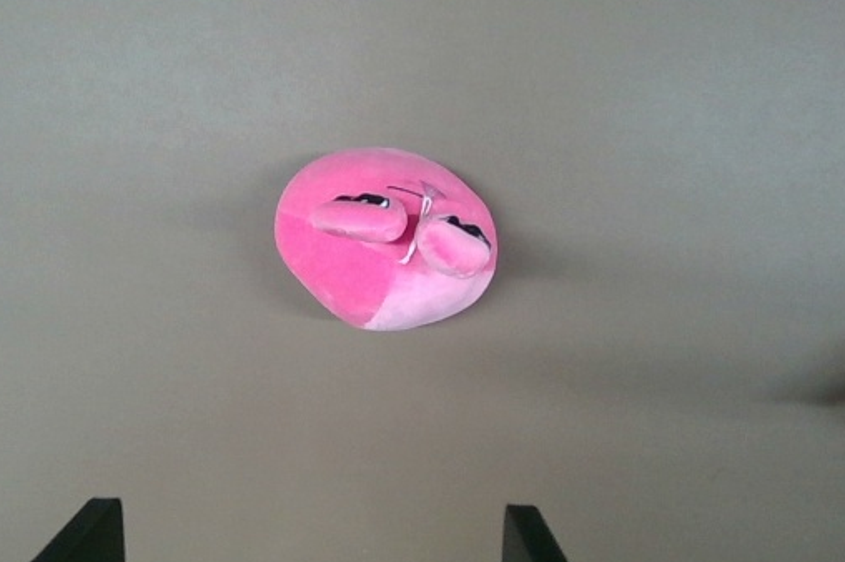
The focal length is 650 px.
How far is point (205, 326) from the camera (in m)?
0.64
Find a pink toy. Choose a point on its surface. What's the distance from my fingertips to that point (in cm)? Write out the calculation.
Where the fingertips would meet: pixel (313, 544), depth ≈ 16.4 cm
Pink toy: pixel (383, 270), depth ≈ 47.5 cm
Forward = object depth − fingertip depth = 47.5 − 16.4 = 31.1 cm
Right of the fingertips ≈ 3.2 cm
Down from the fingertips ≈ -8.5 cm
Distance = √(forward² + right² + down²) = √(31.1² + 3.2² + (-8.5)²) = 32.4 cm
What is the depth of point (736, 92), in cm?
55.5
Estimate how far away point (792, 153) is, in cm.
56.1
